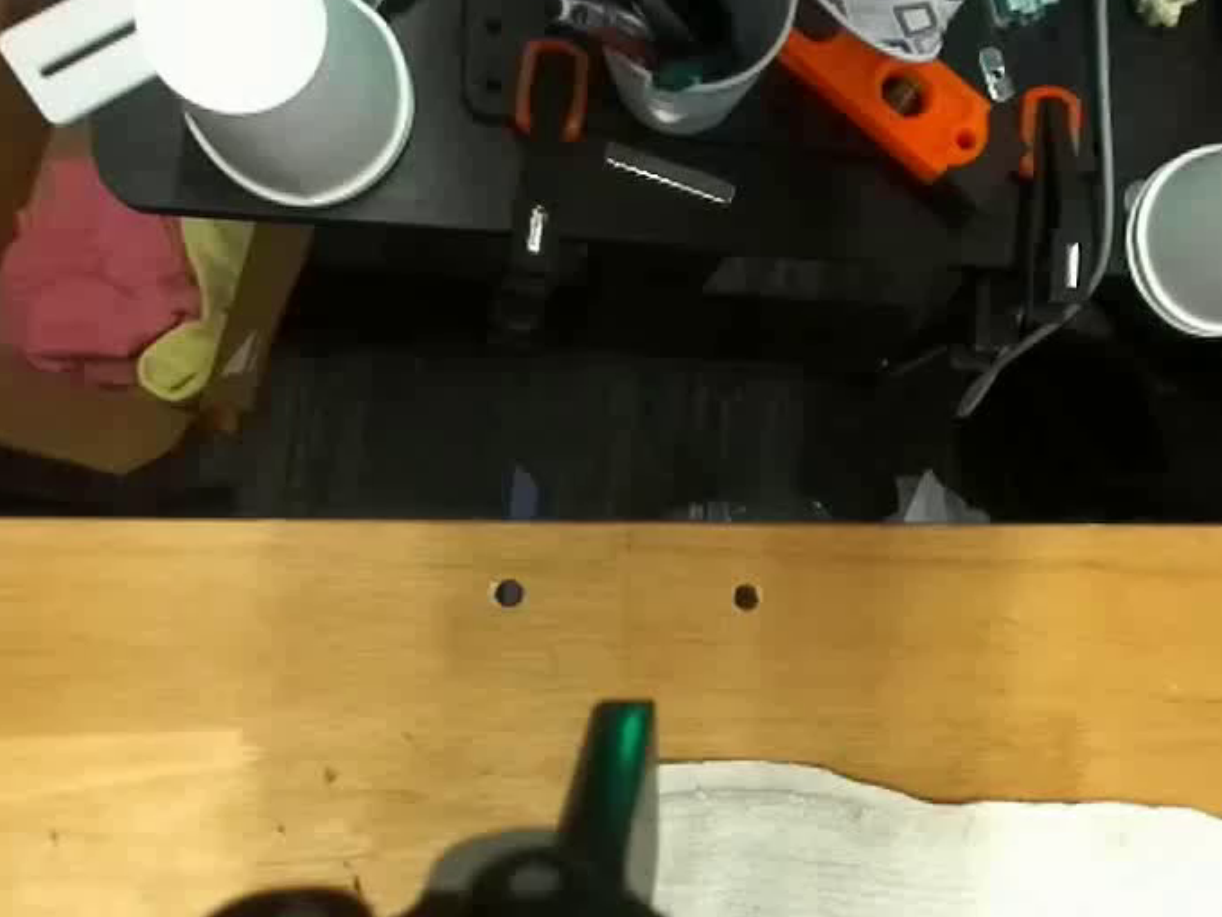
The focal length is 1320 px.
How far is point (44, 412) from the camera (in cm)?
100.1
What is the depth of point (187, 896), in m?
0.420
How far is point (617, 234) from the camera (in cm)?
57.3
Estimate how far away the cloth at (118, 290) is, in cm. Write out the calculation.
True span ≈ 15.4 cm
Opposite edges: (17, 240), (180, 322)
Span in pixels = √((180 - 17)² + (322 - 240)²) = 182 px
Depth = focal length × true span / span in pixels = 1320 × 15.4 / 182 = 111.7 cm
